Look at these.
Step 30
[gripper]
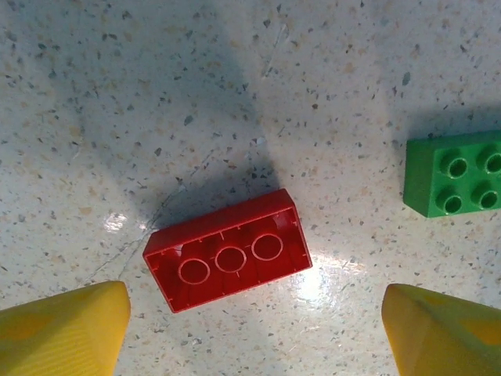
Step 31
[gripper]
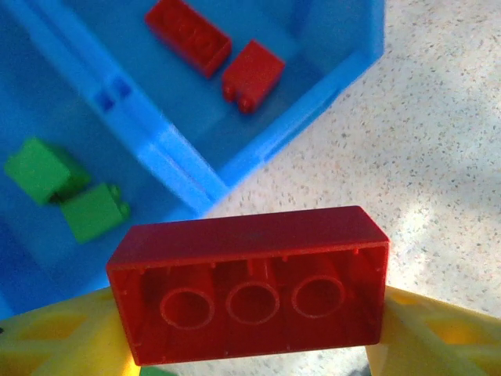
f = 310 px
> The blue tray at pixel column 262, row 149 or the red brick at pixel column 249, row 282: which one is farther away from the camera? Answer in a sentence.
The blue tray sits farther back.
